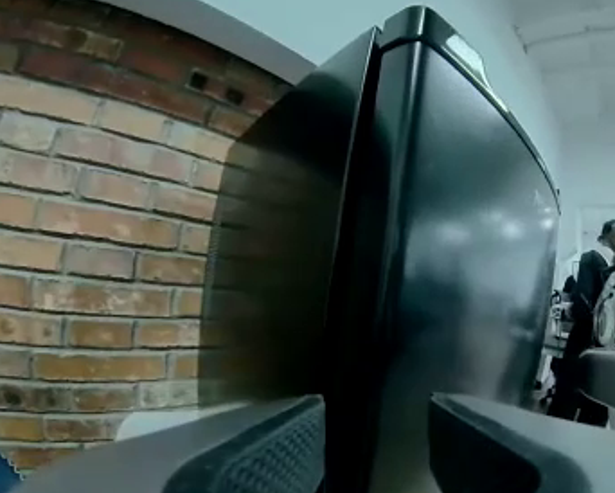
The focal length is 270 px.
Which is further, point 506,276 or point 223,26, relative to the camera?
point 223,26

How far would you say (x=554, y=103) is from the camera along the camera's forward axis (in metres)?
1.90

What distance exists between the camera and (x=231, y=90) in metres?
0.53

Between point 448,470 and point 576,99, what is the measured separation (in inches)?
135.27

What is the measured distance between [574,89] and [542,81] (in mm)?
505

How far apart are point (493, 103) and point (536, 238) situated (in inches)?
5.82

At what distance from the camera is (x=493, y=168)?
0.16 meters

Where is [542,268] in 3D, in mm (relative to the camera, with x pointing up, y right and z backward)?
(-23, 258, -230)

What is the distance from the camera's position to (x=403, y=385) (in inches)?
5.10

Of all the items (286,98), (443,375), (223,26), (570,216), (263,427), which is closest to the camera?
(263,427)

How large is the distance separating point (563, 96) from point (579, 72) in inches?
14.66

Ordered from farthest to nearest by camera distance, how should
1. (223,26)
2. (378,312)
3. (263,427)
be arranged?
(223,26)
(378,312)
(263,427)

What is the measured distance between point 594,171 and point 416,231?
11.401 ft

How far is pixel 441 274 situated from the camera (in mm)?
140

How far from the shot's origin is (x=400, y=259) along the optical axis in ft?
0.41

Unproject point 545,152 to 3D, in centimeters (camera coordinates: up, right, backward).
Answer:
(81.8, 187.5, -160.7)

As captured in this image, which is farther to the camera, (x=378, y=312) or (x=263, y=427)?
(x=378, y=312)

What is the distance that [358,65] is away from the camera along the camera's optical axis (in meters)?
0.16

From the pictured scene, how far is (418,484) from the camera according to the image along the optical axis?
0.460ft

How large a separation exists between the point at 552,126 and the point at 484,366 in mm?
3019

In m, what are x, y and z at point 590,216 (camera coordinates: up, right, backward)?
(0.367, 2.919, -1.881)

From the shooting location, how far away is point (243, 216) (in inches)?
11.94

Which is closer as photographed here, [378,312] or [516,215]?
[378,312]
